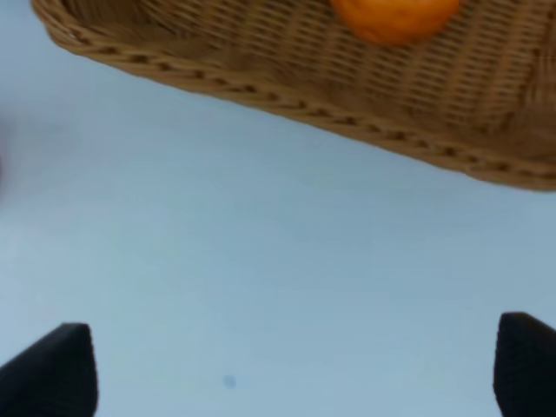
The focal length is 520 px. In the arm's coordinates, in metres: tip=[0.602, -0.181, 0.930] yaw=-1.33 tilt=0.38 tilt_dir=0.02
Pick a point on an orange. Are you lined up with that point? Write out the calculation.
Orange: at (395, 17)
Where the gripper would land: (255, 256)
Offset right in the image ≈ 0.068 m
Offset up in the image ≈ 0.124 m
Image right, in the arm's axes = (cos(yaw), sin(yaw)) = (cos(-1.33), sin(-1.33)) = (0.238, -0.971)
Image up, in the arm's axes = (-sin(yaw), cos(yaw)) = (0.971, 0.238)
Move = offset right × image right + offset up × image up = 0.068 × (0.238, -0.971) + 0.124 × (0.971, 0.238) = (0.137, -0.037) m
New position = tip + move = (0.602, -0.181) + (0.137, -0.037) = (0.739, -0.218) m
Length of the move = √(0.137² + (-0.037)²) = 0.142 m
Lined up (within 0.02 m)? 0.142 ≥ 0.02, so no
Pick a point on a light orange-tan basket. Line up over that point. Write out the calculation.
Light orange-tan basket: at (261, 82)
Where the gripper would land: (255, 256)
Offset right in the image ≈ 0.001 m
Offset up in the image ≈ 0.090 m
Image right, in the arm's axes = (cos(yaw), sin(yaw)) = (cos(-1.33), sin(-1.33)) = (0.238, -0.971)
Image up, in the arm's axes = (-sin(yaw), cos(yaw)) = (0.971, 0.238)
Move = offset right × image right + offset up × image up = 0.001 × (0.238, -0.971) + 0.090 × (0.971, 0.238) = (0.088, 0.020) m
New position = tip + move = (0.602, -0.181) + (0.088, 0.020) = (0.690, -0.161) m
Length of the move = √(0.088² + 0.020²) = 0.090 m
Lined up before moving (within 0.02 m)? 0.090 ≥ 0.02, so no
